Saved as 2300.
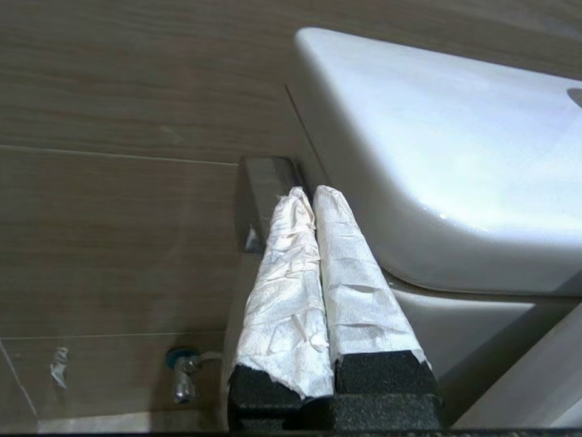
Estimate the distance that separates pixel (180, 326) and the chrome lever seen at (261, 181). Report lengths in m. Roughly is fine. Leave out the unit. 0.44
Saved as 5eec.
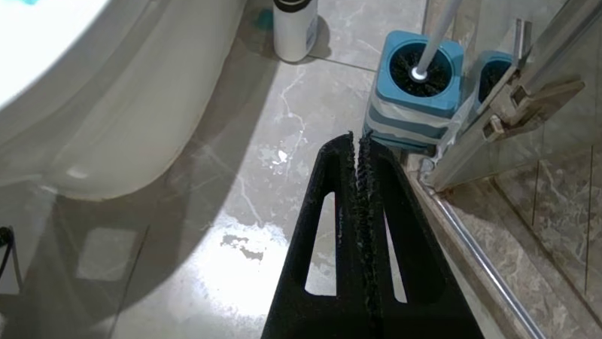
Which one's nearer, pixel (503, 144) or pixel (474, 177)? pixel (503, 144)
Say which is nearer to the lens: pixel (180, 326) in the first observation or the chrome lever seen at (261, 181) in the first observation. chrome lever seen at (261, 181) in the first observation
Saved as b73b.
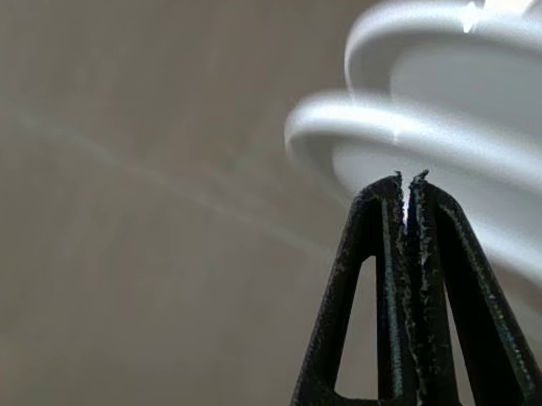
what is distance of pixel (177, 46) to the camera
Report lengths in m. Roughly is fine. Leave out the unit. 0.75
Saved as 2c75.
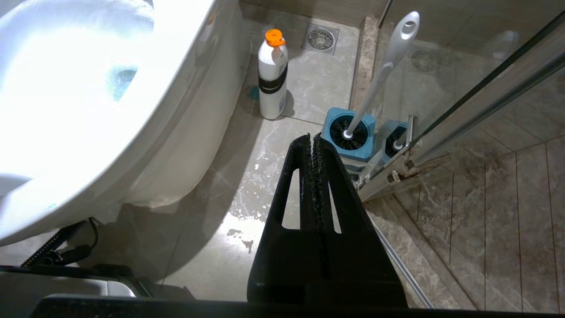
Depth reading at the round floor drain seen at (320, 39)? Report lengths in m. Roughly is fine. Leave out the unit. 0.82
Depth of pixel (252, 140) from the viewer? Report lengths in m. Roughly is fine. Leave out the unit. 0.71
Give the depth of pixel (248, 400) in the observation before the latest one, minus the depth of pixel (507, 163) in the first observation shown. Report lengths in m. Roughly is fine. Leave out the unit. 0.62
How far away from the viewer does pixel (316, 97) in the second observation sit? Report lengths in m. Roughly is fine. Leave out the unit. 0.74
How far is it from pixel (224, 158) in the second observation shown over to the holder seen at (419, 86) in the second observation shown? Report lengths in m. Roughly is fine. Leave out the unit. 0.29
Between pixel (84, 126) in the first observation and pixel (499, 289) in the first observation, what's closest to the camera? pixel (499, 289) in the first observation
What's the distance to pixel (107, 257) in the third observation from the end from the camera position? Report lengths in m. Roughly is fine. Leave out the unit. 0.64
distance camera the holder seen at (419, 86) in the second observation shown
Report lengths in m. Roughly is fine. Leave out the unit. 0.58
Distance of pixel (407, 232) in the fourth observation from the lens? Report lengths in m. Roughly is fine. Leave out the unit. 0.60
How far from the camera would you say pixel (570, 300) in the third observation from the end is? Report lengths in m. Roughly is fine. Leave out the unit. 0.63
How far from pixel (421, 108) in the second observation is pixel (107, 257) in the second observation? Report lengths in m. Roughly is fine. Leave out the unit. 0.44
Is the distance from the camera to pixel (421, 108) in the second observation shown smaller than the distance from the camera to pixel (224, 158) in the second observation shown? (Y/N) Y.
